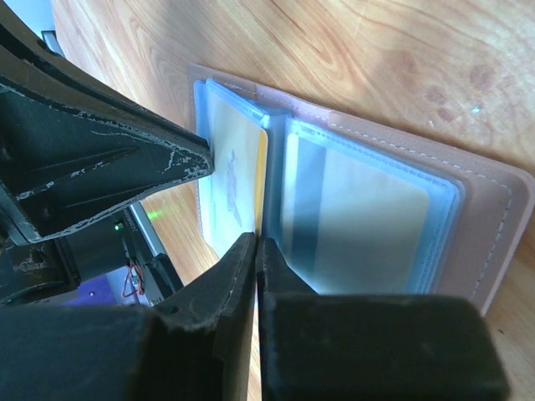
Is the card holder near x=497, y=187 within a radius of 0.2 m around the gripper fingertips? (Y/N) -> Y.
